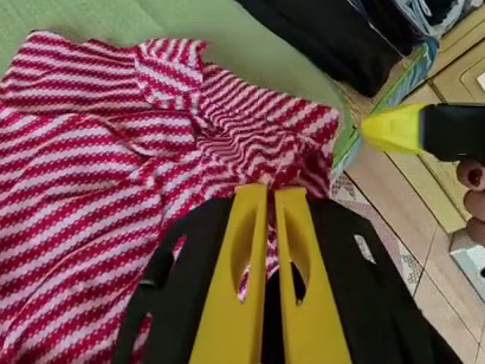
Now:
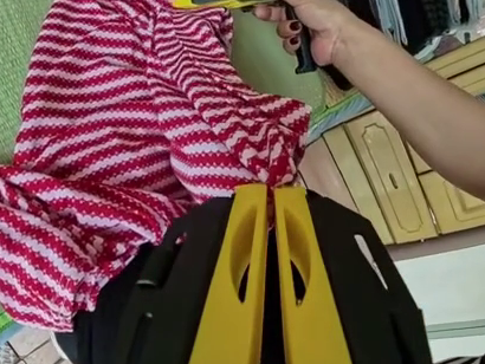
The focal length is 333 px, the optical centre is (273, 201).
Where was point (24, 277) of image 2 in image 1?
out of view
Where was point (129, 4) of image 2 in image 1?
[68, 99]
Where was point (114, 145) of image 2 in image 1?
[76, 314]
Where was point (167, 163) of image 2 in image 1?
hidden
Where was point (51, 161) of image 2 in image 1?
[14, 350]
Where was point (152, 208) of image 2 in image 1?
out of view
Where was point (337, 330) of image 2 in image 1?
on the gripper
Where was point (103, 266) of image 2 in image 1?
out of view
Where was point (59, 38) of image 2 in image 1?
out of view
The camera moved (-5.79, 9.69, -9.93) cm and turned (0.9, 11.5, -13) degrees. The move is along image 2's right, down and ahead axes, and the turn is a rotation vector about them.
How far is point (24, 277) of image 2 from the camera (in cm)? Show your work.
Match in image 1: out of view, so can't triangulate
Depth ≈ 20.2 cm
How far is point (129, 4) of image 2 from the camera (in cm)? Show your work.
Match in image 1: (68, 99)
Lens distortion: too large to triangulate
Depth ≈ 34.9 cm
